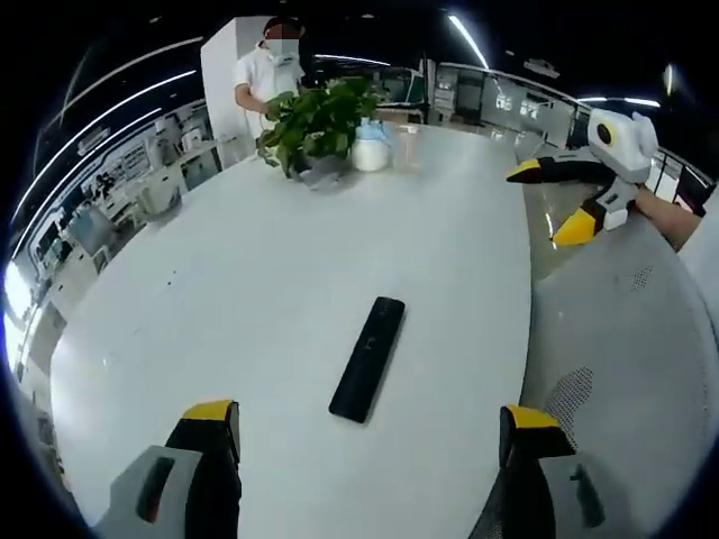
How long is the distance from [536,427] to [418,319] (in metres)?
0.217

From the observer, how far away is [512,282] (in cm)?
31.5

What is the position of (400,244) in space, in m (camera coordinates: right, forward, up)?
(0.046, 0.379, 0.072)

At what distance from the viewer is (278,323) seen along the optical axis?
28.4 centimetres

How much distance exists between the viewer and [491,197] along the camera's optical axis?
0.502 metres

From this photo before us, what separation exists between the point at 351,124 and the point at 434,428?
658 mm

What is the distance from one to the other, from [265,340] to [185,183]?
262.7 centimetres

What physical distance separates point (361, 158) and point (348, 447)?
2.071 ft

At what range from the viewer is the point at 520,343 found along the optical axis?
0.813ft

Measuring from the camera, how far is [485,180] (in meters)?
0.579

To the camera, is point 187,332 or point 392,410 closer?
point 392,410

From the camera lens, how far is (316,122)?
47.8 cm

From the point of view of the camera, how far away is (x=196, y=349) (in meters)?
0.255

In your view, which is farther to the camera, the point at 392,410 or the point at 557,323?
the point at 557,323

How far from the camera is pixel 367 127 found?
51.9 centimetres

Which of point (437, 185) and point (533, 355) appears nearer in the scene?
point (533, 355)

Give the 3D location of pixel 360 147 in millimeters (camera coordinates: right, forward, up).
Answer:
(-32, 546, 372)
